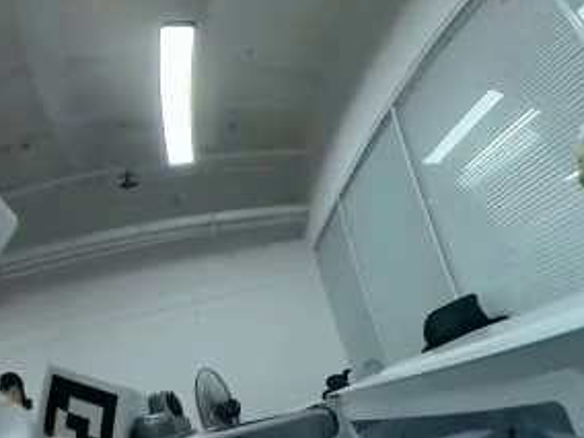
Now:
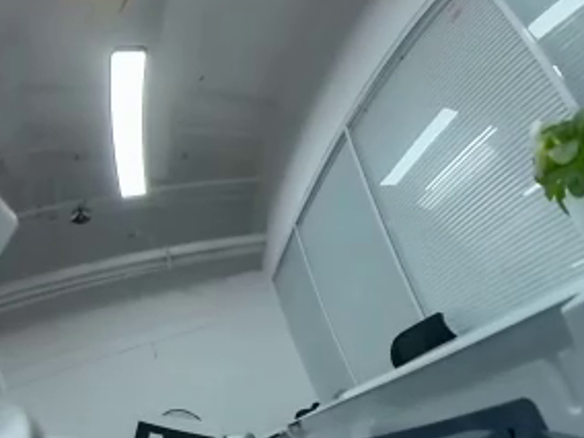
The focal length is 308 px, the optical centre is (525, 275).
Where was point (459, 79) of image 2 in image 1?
[506, 62]
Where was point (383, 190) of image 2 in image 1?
[425, 168]
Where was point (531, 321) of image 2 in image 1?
[560, 338]
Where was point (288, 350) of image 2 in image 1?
[325, 317]
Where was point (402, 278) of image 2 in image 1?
[439, 256]
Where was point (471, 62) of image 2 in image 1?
[519, 46]
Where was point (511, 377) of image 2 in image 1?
[541, 381]
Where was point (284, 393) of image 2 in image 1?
[320, 362]
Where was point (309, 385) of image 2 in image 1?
[343, 352]
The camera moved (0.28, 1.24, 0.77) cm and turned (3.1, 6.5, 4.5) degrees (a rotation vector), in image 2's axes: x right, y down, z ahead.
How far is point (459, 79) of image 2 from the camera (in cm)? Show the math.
In image 1: (506, 62)
Lens distortion: too large to triangulate
Depth by eye ~ 111.8 cm
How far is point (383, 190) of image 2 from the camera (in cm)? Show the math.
In image 1: (425, 168)
Lens distortion: too large to triangulate
Depth by eye ~ 145.7 cm
